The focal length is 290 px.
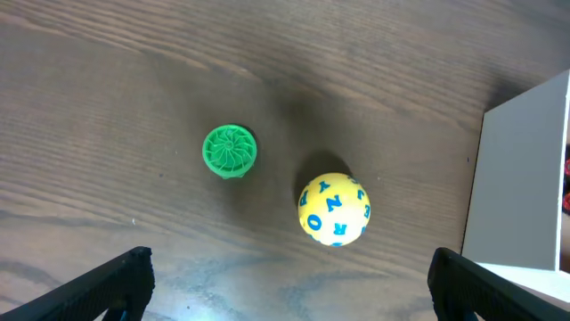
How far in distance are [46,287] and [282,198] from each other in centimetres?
22.4

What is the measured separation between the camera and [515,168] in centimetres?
27.7

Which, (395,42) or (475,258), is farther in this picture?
(395,42)

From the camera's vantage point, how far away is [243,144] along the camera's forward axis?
28.1 cm

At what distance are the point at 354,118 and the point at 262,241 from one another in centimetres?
17.1

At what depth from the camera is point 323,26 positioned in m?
0.360

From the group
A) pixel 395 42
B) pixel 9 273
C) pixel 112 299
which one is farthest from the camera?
pixel 395 42

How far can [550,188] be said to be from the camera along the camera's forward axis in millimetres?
232

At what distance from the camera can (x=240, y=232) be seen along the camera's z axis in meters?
0.285

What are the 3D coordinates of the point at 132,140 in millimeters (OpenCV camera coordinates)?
(-158, -21, 293)

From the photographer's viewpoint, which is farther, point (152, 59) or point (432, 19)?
point (432, 19)

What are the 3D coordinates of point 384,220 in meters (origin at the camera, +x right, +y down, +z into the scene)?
(0.103, 0.064, 0.308)

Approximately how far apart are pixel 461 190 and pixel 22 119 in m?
0.471

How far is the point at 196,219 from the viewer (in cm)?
28.2

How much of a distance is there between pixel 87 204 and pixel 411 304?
0.332 metres

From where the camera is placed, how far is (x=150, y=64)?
1.038 feet

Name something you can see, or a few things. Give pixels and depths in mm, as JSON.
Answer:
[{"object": "green toy", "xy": [230, 151], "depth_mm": 278}, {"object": "box wall", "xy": [516, 178], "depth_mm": 271}, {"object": "ball", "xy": [334, 208], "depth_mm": 239}]

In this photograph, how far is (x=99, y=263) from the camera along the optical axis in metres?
0.261
